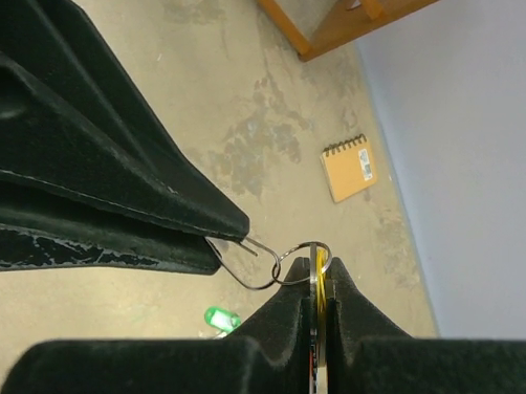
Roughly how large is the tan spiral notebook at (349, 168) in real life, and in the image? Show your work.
True size: about 8.4 cm
Edges: (341, 142), (358, 192)
Apparent size = sqrt((358 - 341)^2 + (192 - 142)^2) = 53 px
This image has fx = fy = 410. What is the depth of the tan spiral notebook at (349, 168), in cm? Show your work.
Distance from the camera = focal length * true size / apparent size = 410 * 8.4 / 53 = 65.0 cm
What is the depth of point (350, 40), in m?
0.516
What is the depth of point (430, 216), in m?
0.757
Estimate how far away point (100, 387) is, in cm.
3.2
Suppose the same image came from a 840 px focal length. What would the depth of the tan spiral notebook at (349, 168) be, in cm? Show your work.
Distance from the camera = focal length * true size / apparent size = 840 * 8.4 / 53 = 133.1 cm
